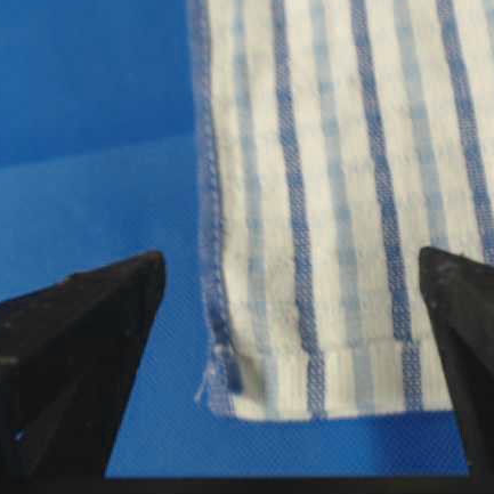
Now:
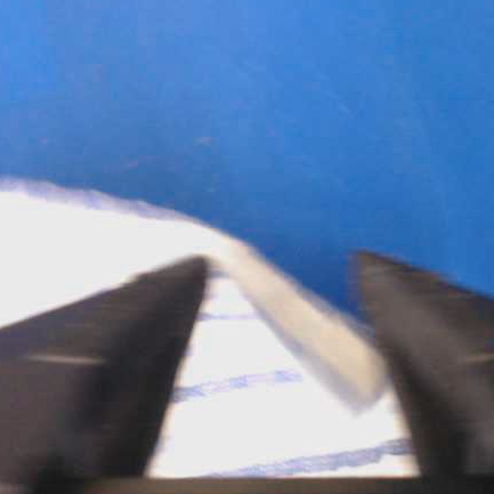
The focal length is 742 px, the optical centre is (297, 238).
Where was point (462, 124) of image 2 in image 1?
out of view
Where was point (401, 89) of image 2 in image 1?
out of view
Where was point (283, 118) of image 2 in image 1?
out of view
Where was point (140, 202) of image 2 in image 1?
out of view
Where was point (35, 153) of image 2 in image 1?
out of view
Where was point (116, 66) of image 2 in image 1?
out of view
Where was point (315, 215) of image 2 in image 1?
out of view
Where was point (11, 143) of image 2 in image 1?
out of view
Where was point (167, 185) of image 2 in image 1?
out of view
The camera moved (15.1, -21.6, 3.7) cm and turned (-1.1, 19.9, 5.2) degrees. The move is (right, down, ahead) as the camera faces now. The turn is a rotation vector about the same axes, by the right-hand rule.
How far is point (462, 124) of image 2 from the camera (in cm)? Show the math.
Match in image 1: out of view, so can't triangulate
Depth ≈ 25.6 cm
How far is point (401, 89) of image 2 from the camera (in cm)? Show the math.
Match in image 1: out of view, so can't triangulate
Depth ≈ 25.8 cm
